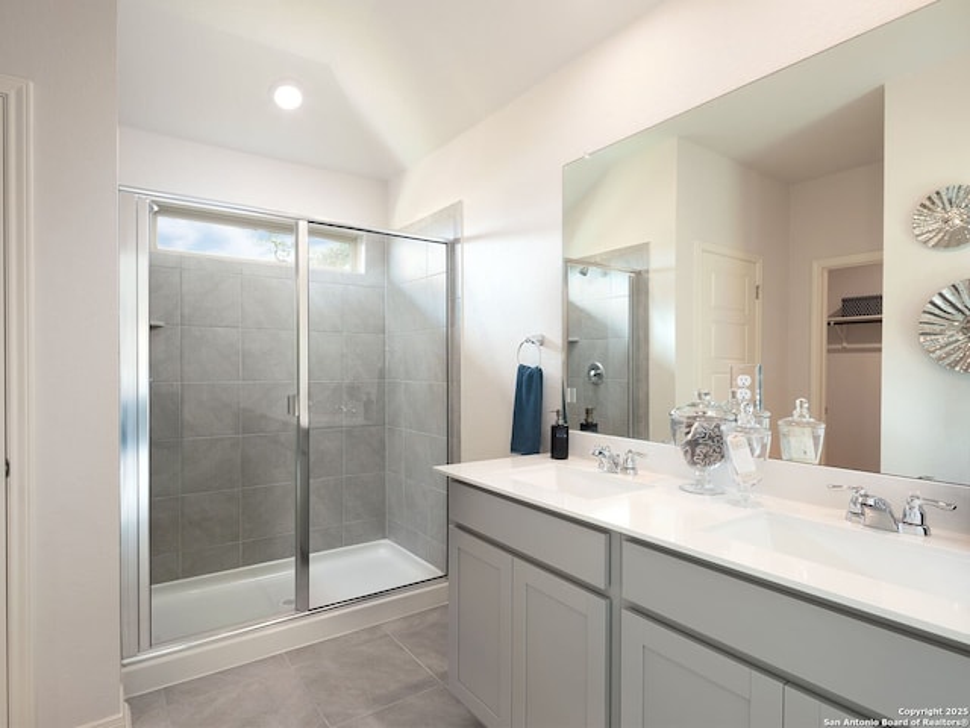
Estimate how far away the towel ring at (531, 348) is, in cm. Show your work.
Endpoints: (532, 334), (532, 367)
Physical span ≈ 14.8 cm
Apparent span = 367 - 334 = 33 px
Focal length ≈ 520 px
Depth = focal length · physical span / apparent span = 520 · 14.8 / 33 = 233.2 cm
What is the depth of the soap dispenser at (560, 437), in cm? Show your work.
Endpoints: (559, 409), (558, 460)
Physical span ≈ 21.0 cm
Apparent span = √((559 - 558)² + (460 - 409)²) = 51 px
Depth = focal length · physical span / apparent span = 520 · 21.0 / 51 = 214.1 cm
